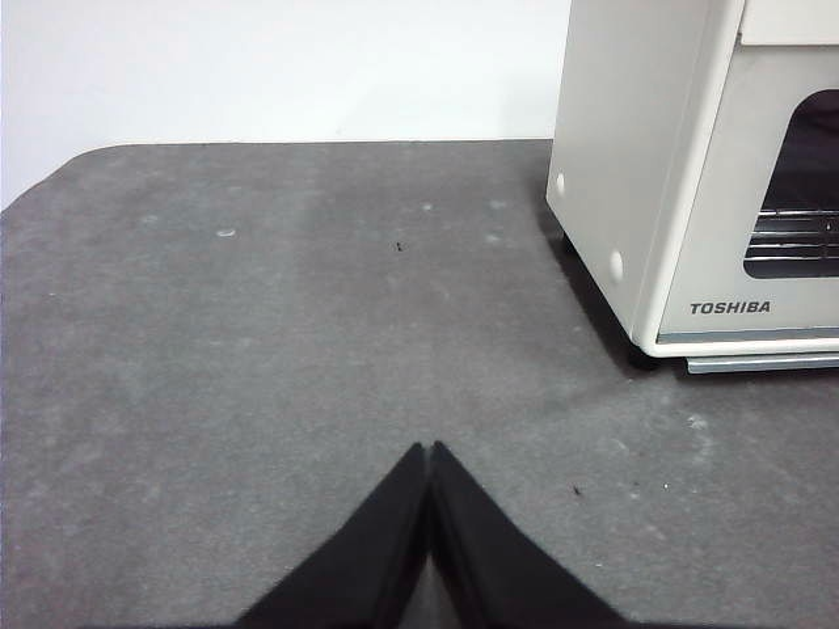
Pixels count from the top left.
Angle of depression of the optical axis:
33°
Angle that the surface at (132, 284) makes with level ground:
0°
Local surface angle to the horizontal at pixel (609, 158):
90°
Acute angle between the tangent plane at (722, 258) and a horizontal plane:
88°
